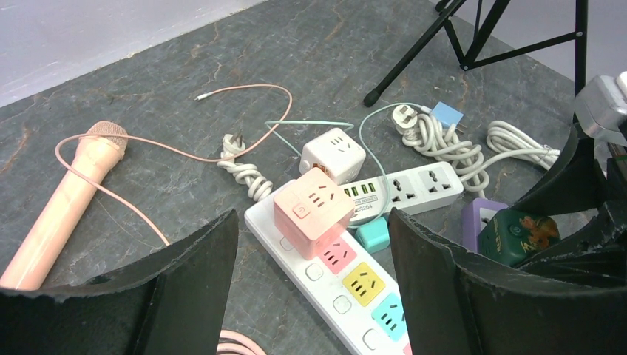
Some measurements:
1. Going to the teal plug @ 373,234 after the pink microphone, would the gripper head left or right?
Right.
2. If a zoomed-in crop is centered on the dark green plug @ 519,233 and I want it on the teal plug @ 373,234 instead, which way do I slide the crop, right or left?
Left.
3. Turn this picture upside down. Is the pink microphone then on the left or right of the dark green plug @ 519,233?
Right.
